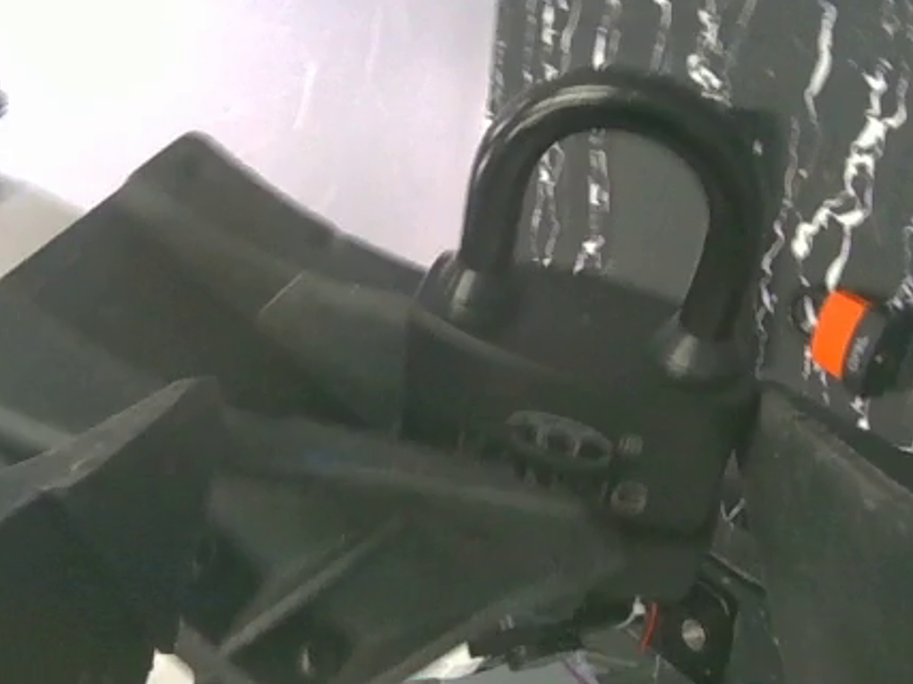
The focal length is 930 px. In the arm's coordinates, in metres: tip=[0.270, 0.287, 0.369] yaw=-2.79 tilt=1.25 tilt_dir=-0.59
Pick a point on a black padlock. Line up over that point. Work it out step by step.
Black padlock: at (578, 377)
Going straight down, the gripper lands at: (477, 397)
Gap right in the picture: about 0.021 m
Gap up in the picture: about 0.004 m
Picture right, in the arm's axes = (cos(yaw), sin(yaw)) = (cos(-2.79), sin(-2.79)) = (-0.939, -0.344)
Picture up, in the arm's axes = (-sin(yaw), cos(yaw)) = (0.344, -0.939)
Move = gap right * picture right + gap up * picture up = 0.021 * (-0.939, -0.344) + 0.004 * (0.344, -0.939) = (-0.018, -0.011) m
Target = tip + move = (0.270, 0.287) + (-0.018, -0.011) = (0.252, 0.276) m
Length of the move = sqrt((-0.018)^2 + (-0.011)^2) = 0.021 m
Already lined up (within 0.02 m)? 0.021 >= 0.02, so no
